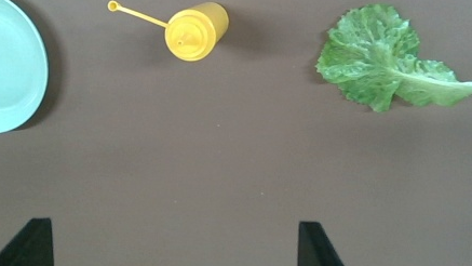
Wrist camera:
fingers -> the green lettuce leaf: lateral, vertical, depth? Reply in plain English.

Travel 0.202 m to the right, 0.046 m up and 0.325 m forward.

